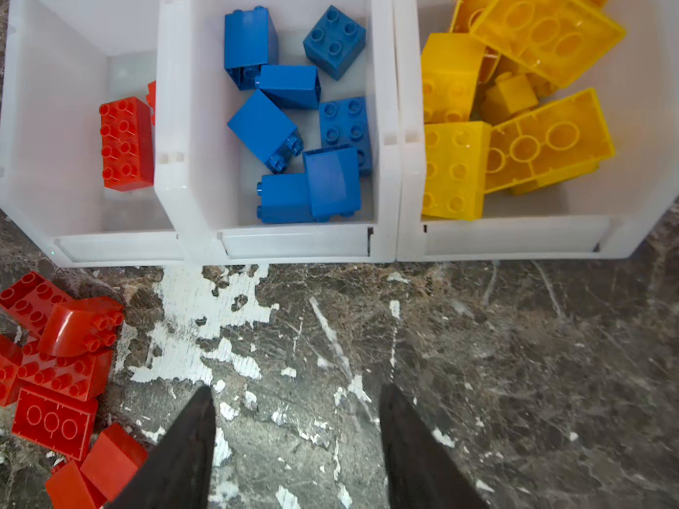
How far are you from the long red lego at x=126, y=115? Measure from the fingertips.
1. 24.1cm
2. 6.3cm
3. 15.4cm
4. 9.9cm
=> 1.
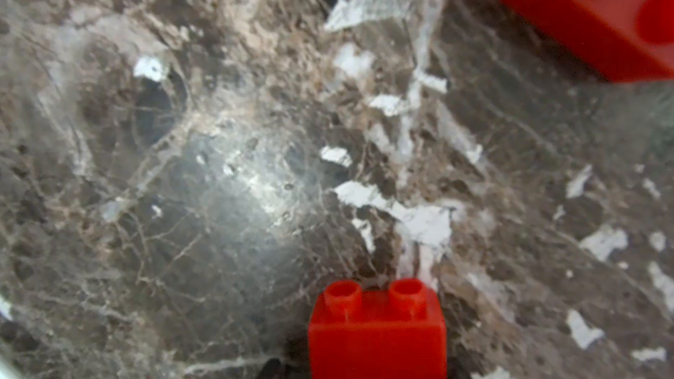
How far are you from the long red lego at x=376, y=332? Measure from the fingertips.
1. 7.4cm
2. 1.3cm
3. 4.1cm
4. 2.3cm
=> 4.
